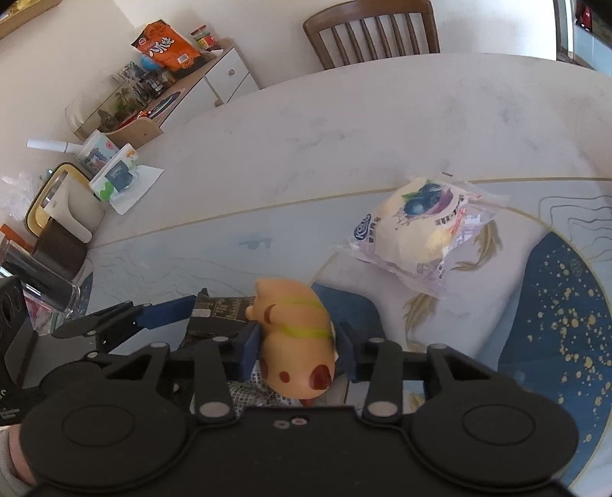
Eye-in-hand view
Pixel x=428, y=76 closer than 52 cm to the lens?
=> yes
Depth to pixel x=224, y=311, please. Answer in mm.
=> 194 mm, roughly.
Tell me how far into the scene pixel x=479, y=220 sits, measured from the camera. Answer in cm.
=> About 15.5 cm.
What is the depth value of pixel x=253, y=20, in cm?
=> Around 75.7 cm.
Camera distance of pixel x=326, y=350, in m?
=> I'd estimate 0.131 m.
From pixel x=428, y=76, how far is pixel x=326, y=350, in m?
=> Around 0.369 m, point to point.
